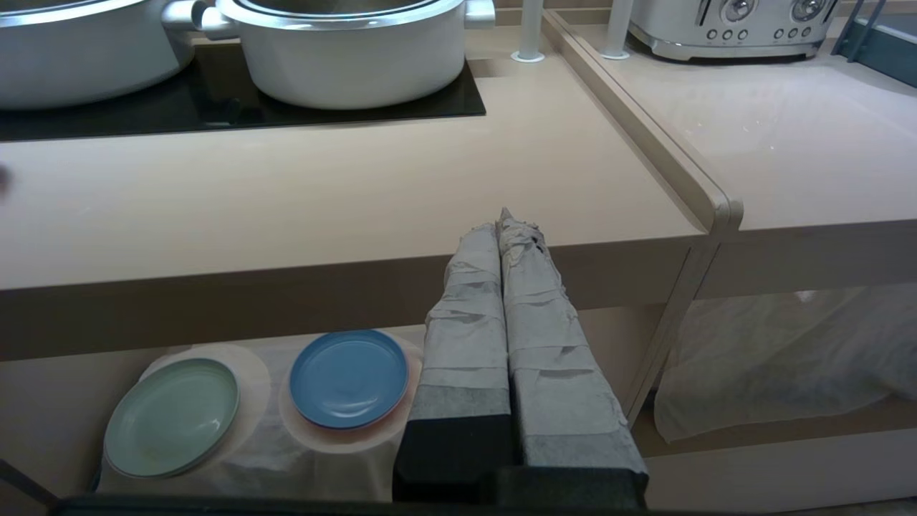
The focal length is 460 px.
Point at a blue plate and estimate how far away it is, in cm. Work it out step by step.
Location: (348, 375)
Edges: (290, 384), (407, 375)
Size in the image = sqrt((407 - 290)**2 + (384 - 375)**2) = 117 px
Physical size ~ 18.7 cm
Depth = focal length * physical size / size in the image = 460 * 18.7 / 117 = 73.5 cm
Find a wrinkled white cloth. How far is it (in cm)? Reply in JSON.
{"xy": [781, 357], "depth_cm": 75.6}
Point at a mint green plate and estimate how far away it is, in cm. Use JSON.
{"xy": [170, 421], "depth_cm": 70.6}
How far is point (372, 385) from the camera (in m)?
0.752
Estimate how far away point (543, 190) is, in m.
0.462
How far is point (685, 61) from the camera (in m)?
0.748
